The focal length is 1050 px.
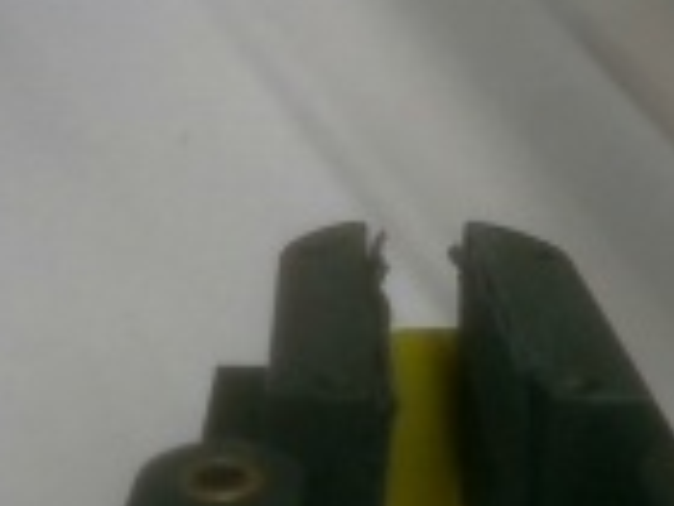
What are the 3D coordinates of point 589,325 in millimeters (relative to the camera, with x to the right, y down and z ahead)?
(20, 6, 85)

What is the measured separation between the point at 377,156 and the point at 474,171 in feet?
0.06

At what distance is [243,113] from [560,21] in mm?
69

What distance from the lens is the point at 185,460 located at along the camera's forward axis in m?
0.07

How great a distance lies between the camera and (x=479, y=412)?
0.09 m

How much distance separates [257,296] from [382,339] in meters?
0.09

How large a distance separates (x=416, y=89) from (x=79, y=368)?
0.272 ft

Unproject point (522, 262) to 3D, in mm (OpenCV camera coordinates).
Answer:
(17, 1, 96)

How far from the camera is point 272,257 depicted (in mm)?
180

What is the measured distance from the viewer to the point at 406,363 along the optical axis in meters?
0.10

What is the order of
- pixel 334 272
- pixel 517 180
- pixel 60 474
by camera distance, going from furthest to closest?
pixel 517 180 → pixel 60 474 → pixel 334 272

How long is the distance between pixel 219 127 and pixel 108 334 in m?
0.05

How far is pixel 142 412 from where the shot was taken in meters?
0.16

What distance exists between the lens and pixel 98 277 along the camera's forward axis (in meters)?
0.17

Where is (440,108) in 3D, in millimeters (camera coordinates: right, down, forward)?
(20, -28, 200)

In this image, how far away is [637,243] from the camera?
188mm

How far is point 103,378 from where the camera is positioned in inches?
6.55

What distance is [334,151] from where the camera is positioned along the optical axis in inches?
7.58

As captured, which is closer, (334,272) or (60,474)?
(334,272)

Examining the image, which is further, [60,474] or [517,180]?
[517,180]

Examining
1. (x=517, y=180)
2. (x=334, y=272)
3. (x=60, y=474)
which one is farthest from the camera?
(x=517, y=180)

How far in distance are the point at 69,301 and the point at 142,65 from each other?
0.170 feet

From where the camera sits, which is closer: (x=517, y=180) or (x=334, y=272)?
(x=334, y=272)
